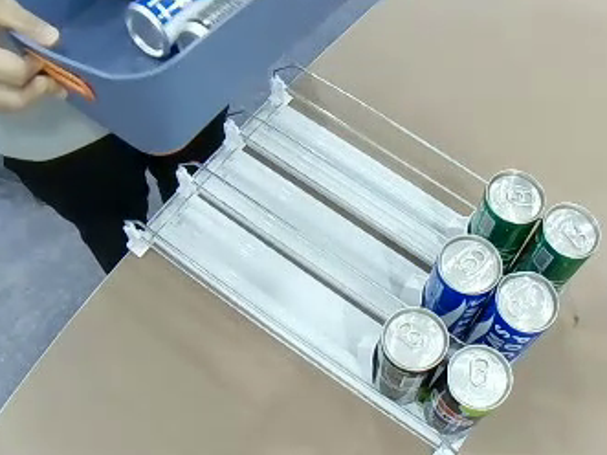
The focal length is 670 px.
Give me the difference in range between the dispenser at <286, 197> and point <439, 399>, the first being farther. Answer: 16.9 centimetres.
what depth is point <136, 338> at Answer: 62.2 centimetres.
What's nearer the camera in this picture, point <149, 320> or point <15, 318>? Answer: Point <149, 320>.
From this vantage point, how far off is point <294, 355>? Answer: 61.1 centimetres.
what is the distance from camera to point <519, 116> minus the distance to point <70, 360> Answer: 12.5 centimetres.
